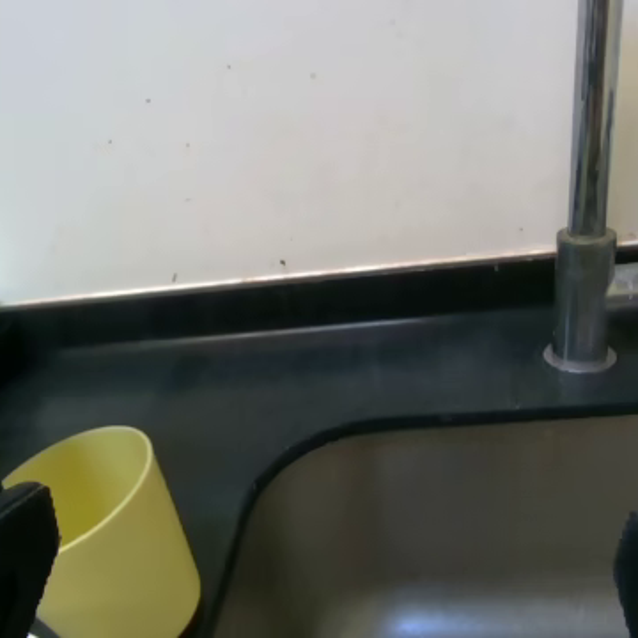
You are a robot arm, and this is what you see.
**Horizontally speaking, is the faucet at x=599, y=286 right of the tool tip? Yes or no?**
Yes.

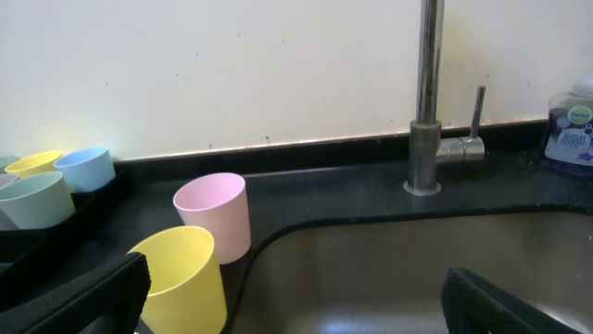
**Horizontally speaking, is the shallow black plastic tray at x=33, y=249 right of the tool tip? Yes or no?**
No.

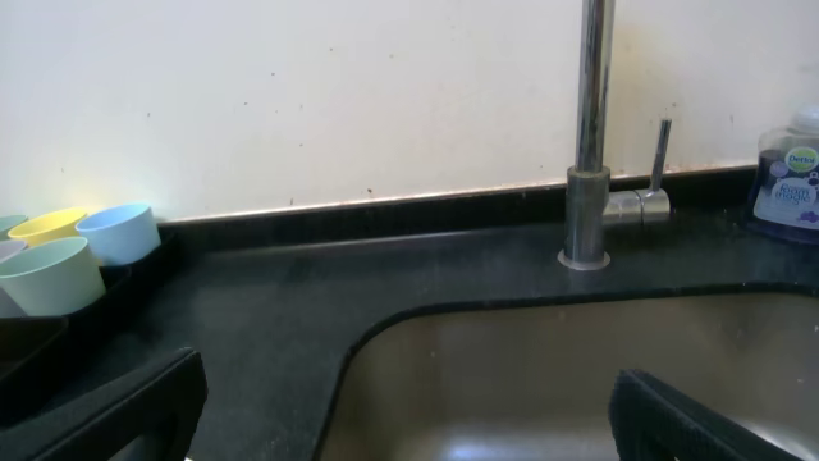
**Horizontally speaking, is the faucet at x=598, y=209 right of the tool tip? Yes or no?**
Yes.

